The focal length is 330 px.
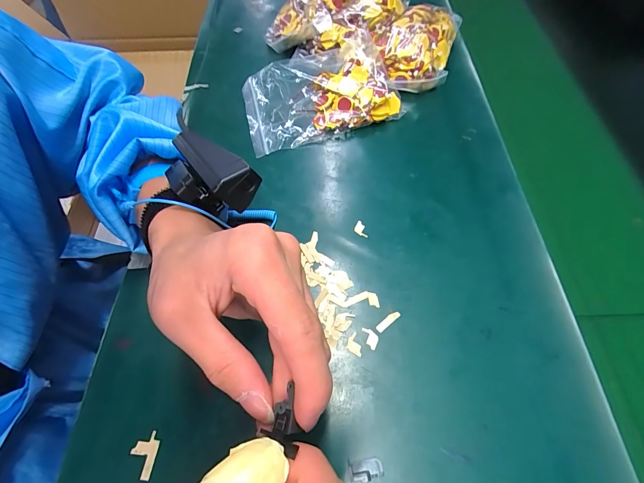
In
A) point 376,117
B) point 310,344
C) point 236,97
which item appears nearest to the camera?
point 310,344

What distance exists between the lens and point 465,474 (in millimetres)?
206

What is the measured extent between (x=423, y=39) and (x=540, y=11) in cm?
38.4

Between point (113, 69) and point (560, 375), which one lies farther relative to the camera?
point (113, 69)

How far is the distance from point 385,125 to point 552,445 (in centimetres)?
31.4

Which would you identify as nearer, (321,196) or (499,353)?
(499,353)

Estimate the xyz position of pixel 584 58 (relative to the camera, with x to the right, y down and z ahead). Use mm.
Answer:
(452, -316, 569)

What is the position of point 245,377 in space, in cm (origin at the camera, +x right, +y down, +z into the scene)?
(-3.5, 6.2, 15.0)

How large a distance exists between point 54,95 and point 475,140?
1.272ft

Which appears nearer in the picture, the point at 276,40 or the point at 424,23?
the point at 424,23

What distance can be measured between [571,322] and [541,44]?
461mm

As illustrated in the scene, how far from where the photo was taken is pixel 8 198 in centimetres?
23.2

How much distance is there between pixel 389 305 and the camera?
0.263m

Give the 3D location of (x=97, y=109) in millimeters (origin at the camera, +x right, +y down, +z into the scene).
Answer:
(-192, -113, 282)

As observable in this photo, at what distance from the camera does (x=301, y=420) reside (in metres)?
0.142

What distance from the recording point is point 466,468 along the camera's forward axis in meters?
0.207

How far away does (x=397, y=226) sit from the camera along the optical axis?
30.0cm

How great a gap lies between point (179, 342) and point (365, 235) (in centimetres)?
18.6

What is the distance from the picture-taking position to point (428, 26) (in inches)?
15.54

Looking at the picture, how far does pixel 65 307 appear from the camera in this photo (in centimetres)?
36.0

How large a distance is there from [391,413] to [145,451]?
0.166 meters

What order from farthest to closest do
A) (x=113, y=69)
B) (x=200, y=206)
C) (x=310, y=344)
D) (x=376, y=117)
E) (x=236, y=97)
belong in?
1. (x=236, y=97)
2. (x=376, y=117)
3. (x=113, y=69)
4. (x=200, y=206)
5. (x=310, y=344)

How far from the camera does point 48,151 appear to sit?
10.12 inches
